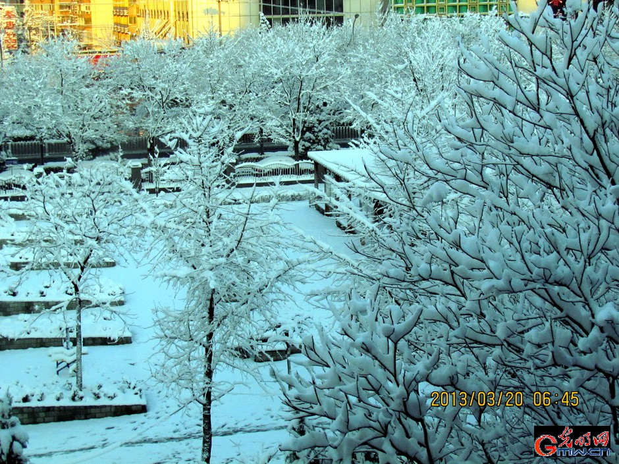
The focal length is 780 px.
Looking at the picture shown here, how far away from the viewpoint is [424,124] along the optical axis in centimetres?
1756

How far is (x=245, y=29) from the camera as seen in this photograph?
57.3 metres

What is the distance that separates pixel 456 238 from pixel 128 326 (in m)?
14.6

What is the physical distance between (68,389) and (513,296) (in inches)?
461

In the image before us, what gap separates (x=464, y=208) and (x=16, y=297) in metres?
16.3

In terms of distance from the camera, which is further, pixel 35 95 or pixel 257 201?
pixel 35 95

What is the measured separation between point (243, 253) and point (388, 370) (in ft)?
28.7

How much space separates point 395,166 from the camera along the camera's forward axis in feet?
35.5

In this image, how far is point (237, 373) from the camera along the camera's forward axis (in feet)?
56.7

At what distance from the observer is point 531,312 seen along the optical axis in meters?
6.96

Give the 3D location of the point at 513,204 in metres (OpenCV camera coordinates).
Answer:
(1.79, -0.24, 6.83)

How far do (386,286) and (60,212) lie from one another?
1234cm

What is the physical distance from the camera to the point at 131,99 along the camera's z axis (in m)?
50.2

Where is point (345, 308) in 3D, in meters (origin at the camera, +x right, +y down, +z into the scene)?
(0.37, 0.78, 7.97)

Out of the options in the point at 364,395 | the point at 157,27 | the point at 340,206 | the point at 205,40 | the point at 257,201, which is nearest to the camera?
the point at 364,395

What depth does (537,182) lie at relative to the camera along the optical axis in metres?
7.41

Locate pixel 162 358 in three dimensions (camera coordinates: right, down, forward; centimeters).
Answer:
(-338, 291, 1794)

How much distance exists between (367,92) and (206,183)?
4659 millimetres

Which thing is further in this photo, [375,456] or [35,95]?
[35,95]

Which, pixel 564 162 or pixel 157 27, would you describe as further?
pixel 157 27

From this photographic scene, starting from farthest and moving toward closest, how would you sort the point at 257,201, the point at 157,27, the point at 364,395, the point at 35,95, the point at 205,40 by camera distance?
the point at 157,27 → the point at 205,40 → the point at 35,95 → the point at 257,201 → the point at 364,395

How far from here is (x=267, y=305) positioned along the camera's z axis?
569 inches

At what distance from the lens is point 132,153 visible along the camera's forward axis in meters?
45.7
